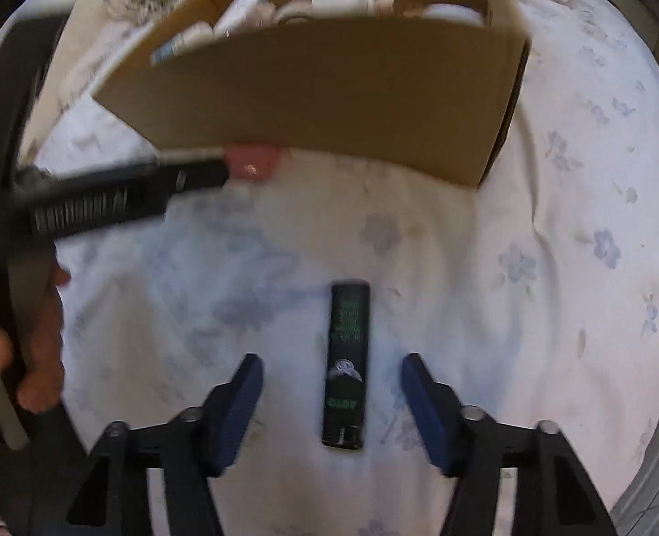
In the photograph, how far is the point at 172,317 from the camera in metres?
0.150

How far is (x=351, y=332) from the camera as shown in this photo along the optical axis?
11.5 centimetres

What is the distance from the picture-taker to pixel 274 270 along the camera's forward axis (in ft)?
0.460

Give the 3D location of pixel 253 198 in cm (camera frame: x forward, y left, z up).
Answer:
(15.7, 4.4, 4.1)

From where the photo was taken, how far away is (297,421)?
0.379ft

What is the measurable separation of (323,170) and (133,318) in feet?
0.528

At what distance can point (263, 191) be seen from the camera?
6.18 inches

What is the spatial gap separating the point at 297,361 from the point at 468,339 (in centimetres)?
7.8

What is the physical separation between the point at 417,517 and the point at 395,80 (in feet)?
0.592

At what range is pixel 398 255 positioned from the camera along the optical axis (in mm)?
126

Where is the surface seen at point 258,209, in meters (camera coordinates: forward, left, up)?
(0.154, 0.041, 0.034)

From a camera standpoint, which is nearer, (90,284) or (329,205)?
(329,205)

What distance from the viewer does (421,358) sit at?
104mm

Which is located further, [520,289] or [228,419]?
[520,289]

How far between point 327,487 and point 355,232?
0.125 m

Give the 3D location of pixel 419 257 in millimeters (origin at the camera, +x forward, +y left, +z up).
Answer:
(123, -41, 5)

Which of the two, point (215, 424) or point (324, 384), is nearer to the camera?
point (215, 424)

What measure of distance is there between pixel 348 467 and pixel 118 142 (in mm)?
387

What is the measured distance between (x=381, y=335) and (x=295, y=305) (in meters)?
0.043

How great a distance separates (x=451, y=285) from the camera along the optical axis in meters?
0.116

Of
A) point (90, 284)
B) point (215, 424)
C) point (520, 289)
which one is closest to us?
point (215, 424)

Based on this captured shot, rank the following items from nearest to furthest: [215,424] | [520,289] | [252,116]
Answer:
1. [215,424]
2. [520,289]
3. [252,116]

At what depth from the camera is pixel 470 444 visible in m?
0.060
